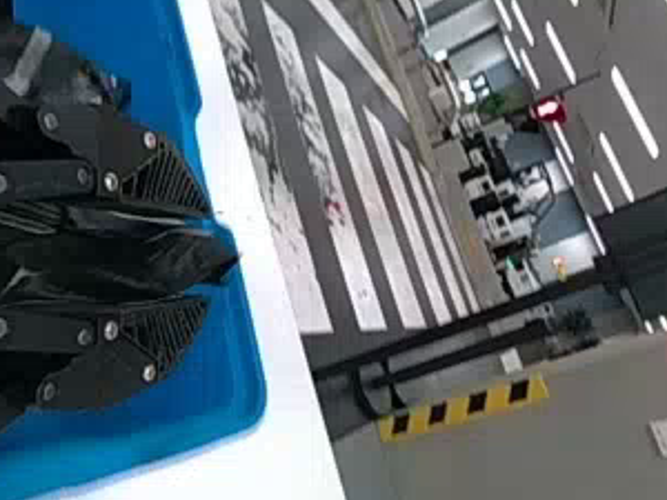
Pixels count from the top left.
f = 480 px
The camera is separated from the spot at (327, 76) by 393 cm.
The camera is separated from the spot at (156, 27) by 34 cm.
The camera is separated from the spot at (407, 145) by 606 cm.
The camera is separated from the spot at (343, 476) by 187 cm.
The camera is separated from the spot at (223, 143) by 49 cm.
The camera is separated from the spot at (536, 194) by 1070 cm.
